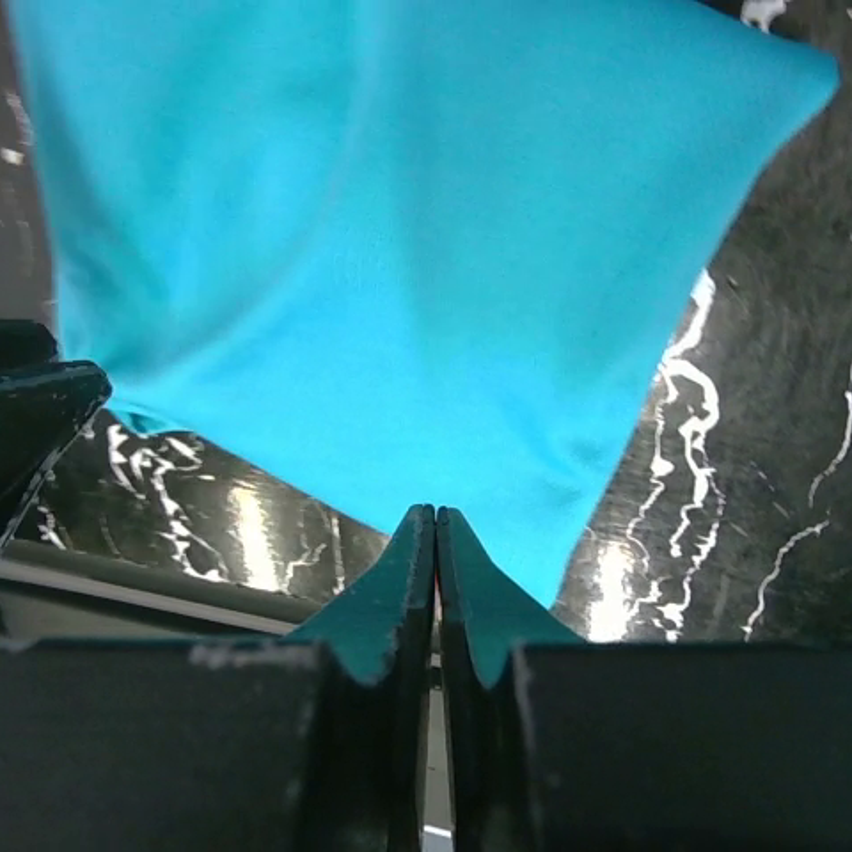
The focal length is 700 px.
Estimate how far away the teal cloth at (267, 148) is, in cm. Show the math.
Physical span ≈ 22.2 cm
Edges: (14, 40), (676, 325)
Span in the image = √((676 - 14)² + (325 - 40)²) = 721 px
Depth = focal length × physical span / span in the image = 700 × 22.2 / 721 = 21.6 cm
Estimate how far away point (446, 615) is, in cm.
8.9
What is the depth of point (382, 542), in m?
0.298
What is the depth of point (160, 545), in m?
0.339
